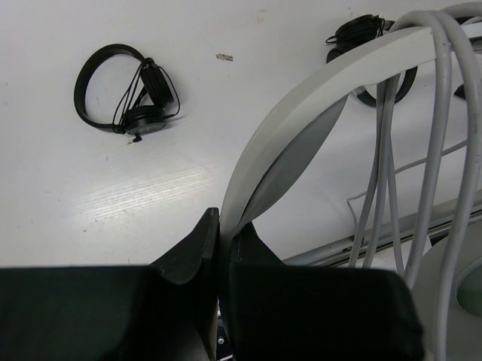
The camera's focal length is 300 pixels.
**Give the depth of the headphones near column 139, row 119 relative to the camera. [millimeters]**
About 462 mm.

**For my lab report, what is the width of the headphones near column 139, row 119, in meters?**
Best guess: 0.172 m.

